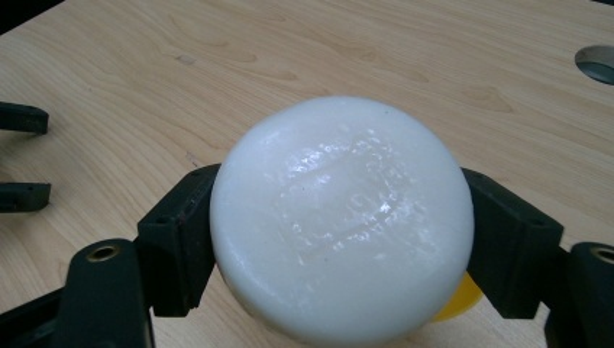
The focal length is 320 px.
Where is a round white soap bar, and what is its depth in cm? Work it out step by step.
Position in the image: (342, 208)
Edge pixels: (210, 221), (472, 221)
Span in the image = 472 − 210 = 262 px
Physical span ≈ 6.2 cm
Depth = focal length × physical span ÷ span in the image = 320 × 6.2 ÷ 262 = 7.6 cm
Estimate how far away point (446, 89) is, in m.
0.256
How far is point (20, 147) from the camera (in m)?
0.268
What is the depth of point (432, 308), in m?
0.067
